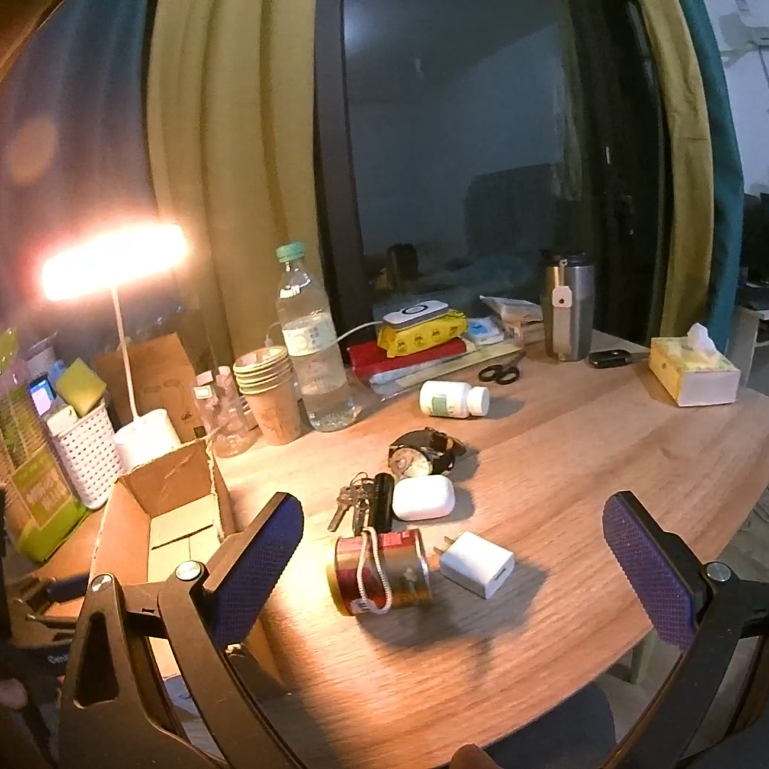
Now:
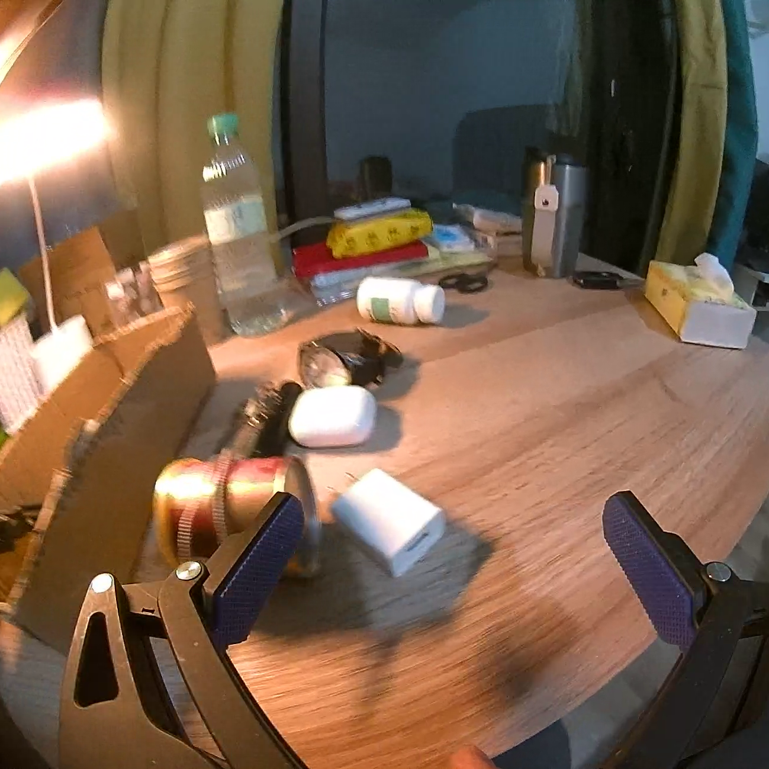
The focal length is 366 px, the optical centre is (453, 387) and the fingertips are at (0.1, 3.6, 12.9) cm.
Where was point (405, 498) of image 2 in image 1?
[489, 548]
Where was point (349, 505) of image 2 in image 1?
[451, 557]
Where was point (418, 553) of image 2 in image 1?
[500, 582]
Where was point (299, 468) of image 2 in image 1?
[422, 536]
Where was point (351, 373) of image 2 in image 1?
[431, 465]
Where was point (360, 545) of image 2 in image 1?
[461, 581]
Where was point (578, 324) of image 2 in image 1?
[595, 404]
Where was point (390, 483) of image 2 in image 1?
[477, 540]
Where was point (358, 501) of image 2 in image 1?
[457, 554]
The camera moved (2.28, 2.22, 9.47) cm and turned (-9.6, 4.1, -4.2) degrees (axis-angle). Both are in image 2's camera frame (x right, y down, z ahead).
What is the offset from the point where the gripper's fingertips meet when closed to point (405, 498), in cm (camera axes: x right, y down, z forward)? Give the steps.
Same point in image 1: (489, 548)
Lens distortion: too large to triangulate
Depth ≈ 15.2 cm
Right of the camera ≈ -2.1 cm
Down from the camera ≈ 4.8 cm
Offset = (right, down, depth) - fingertips = (-2.1, 4.8, 15.2) - (0.1, 3.6, 12.9) = (-2.2, 1.2, 2.3) cm
Between the fingers? no
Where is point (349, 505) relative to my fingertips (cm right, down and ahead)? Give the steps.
Same point in image 1: (451, 557)
Lens distortion: too large to triangulate
Depth ≈ 15.2 cm
Right of the camera ≈ -4.6 cm
Down from the camera ≈ 5.3 cm
Offset = (right, down, depth) - fingertips = (-4.6, 5.3, 15.2) - (0.1, 3.6, 12.9) = (-4.7, 1.7, 2.3) cm
Between the fingers? no
